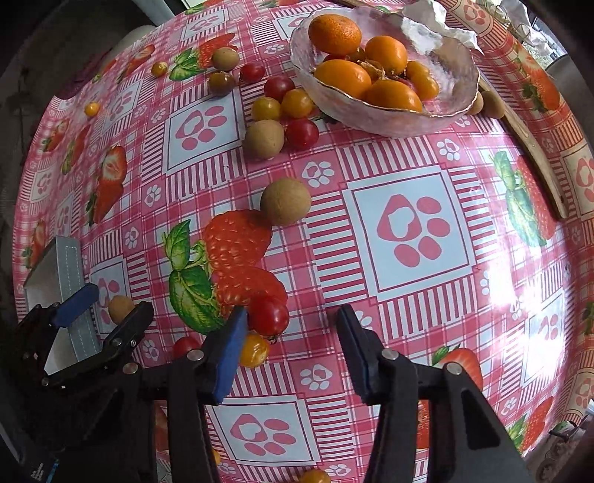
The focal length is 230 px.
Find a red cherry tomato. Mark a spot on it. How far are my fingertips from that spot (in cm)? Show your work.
Where the fingertips would meet: at (293, 316), depth ≈ 12.9 cm
Red cherry tomato: at (267, 312), depth ≈ 12.0 cm
Forward = object depth - fingertip depth = 12.0 - 12.9 = -0.9 cm
Right of the fingertips ≈ -1.4 cm
Down from the fingertips ≈ -0.5 cm
Distance = √(forward² + right² + down²) = √((-0.9)² + (-1.4)² + (-0.5)²) = 1.7 cm
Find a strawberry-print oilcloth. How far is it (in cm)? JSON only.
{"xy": [436, 233], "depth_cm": 12.0}
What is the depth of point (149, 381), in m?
0.06
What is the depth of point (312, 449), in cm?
12.1
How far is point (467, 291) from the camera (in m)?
0.11
